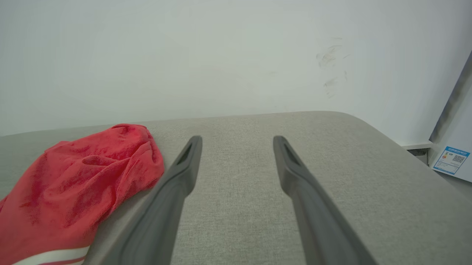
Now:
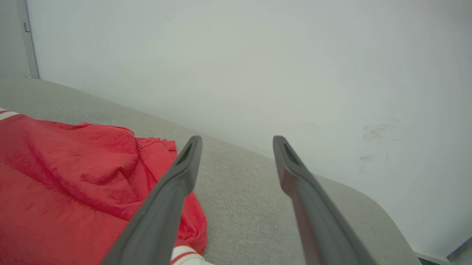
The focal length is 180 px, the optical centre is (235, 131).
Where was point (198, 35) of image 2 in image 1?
[133, 31]
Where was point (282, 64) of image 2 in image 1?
[221, 26]
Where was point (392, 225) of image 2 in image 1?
[362, 123]
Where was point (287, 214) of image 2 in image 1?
[268, 146]
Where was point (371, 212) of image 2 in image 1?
[342, 120]
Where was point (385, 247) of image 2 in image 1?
[358, 139]
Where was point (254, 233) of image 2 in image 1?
[243, 167]
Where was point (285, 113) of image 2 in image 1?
[244, 71]
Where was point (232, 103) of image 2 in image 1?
[193, 82]
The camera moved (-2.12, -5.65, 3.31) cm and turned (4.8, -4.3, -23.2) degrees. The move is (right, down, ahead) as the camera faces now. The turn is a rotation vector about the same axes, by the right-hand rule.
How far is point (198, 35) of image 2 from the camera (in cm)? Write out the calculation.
Same point in image 1: (133, 31)
Lens distortion: small
Corrected for the turn = (133, 31) rotated by (-4.8, 4.3, 23.2) degrees = (195, 26)
Disparity in y = 26 - 35 = -9 px, too small to triangulate
Estimated depth ~ 56.4 cm
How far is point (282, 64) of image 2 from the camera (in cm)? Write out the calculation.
Same point in image 1: (221, 26)
Lens distortion: small
Corrected for the turn = (221, 26) rotated by (-4.8, 4.3, 23.2) degrees = (272, 50)
Disparity in y = 50 - 64 = -14 px
Pixels from centre = 50 - 131 = -81 px
Depth = (focal length * move down - pixels from centre * move ahead) / disparity = (180 * (-5.65) - (-81) * 3.31) / (-14) = (-1017 - (-268.11)) / (-14) = -748.89 / (-14) = 53.5 cm
